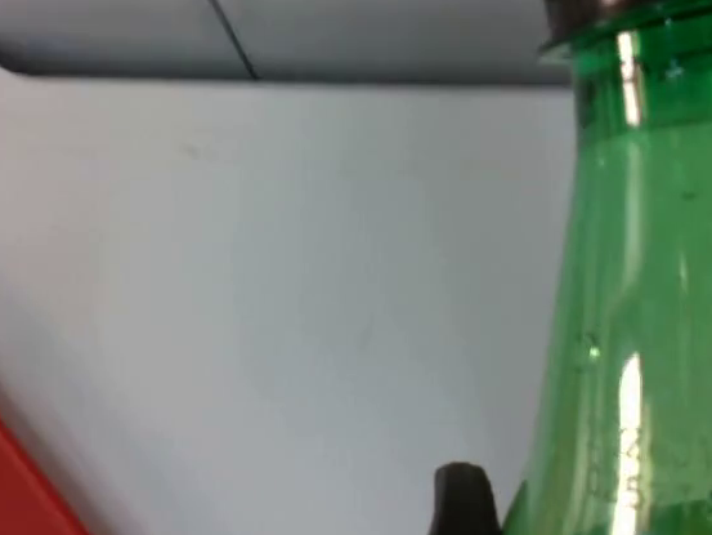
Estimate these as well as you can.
- Distance from the spot at x=281, y=262 to the spot at x=491, y=442 (centimeters)? A rough figure will do.
- 12 centimetres
- Report the depth value at the spot at x=129, y=370. [centimeters] A rough figure will do.
- 34 centimetres
- Distance of the spot at x=491, y=442 from camera < 70 centimetres? Answer yes or no.
- yes
- How far away does the spot at x=281, y=262 sit from the point where this was shot (centimeters)? A rough figure will do.
- 35 centimetres
- What depth does the camera see the spot at x=335, y=160 at (centimeters)? A rough figure will do.
- 36 centimetres
